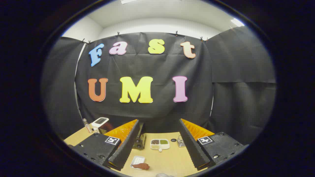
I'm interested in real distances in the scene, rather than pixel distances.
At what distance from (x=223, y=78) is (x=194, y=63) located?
0.390 metres

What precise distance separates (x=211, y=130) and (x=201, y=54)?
112.9 cm

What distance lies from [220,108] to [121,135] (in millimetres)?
951

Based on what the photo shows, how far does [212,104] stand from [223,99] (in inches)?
7.46

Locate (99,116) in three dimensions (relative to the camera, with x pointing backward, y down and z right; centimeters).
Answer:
(-69.7, 36.9, -73.6)

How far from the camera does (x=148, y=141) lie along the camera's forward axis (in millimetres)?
554

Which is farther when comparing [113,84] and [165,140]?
[113,84]

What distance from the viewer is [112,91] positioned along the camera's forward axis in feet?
2.496

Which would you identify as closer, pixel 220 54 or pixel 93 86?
pixel 220 54

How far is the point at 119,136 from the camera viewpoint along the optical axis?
0.077 metres

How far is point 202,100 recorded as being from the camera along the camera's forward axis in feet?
2.638

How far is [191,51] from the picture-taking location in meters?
0.799

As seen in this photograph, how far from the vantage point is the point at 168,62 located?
2.657 feet

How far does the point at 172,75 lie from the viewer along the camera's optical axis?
0.811m

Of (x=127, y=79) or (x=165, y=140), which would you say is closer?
(x=165, y=140)

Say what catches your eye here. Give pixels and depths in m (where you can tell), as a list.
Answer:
- dark boxy appliance (139, 140): 0.407 m
- small clear bottle (87, 125)
- small clear container (181, 141)
- black cloth wall (236, 93)
- white divided dish (160, 144): 0.496 m
- small white tray (137, 161)

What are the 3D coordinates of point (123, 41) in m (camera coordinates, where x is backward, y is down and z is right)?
(-0.747, -0.726, -0.470)

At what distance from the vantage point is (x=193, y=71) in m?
0.790
